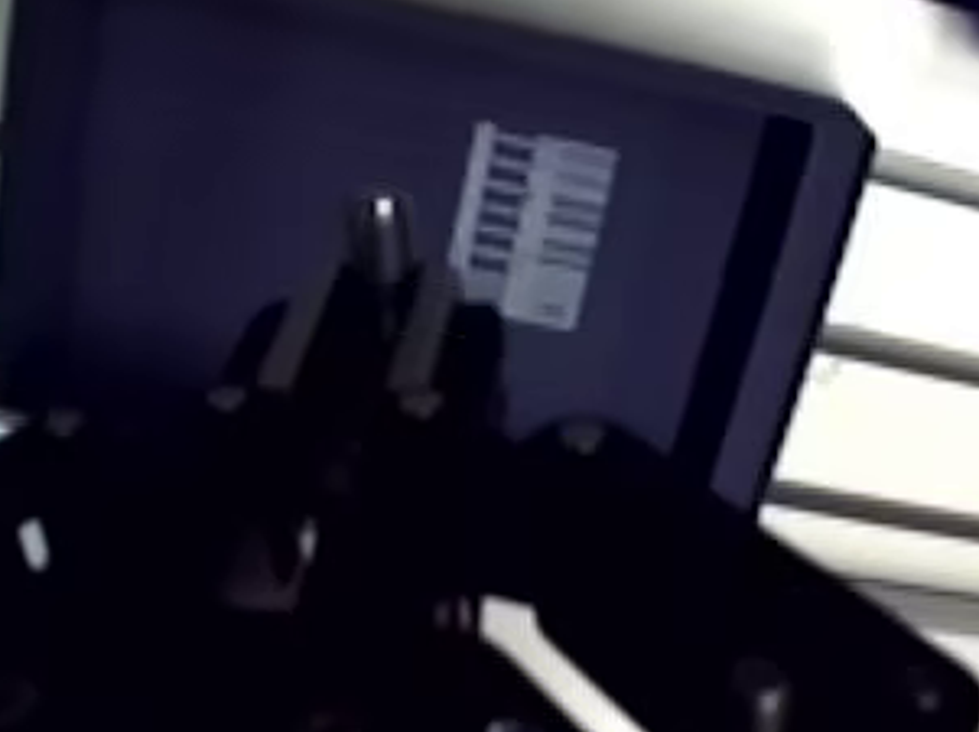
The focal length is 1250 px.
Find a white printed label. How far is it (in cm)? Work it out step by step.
Position in the image: (541, 177)
Edges: (508, 315), (547, 138)
Size in the image = √((547 - 508)² + (315 - 138)²) = 181 px
True size ≈ 4.9 cm
Distance = focal length × true size / size in the image = 1250 × 4.9 / 181 = 33.8 cm
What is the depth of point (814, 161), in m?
0.291
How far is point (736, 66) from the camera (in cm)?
31.3
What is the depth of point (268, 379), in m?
0.143
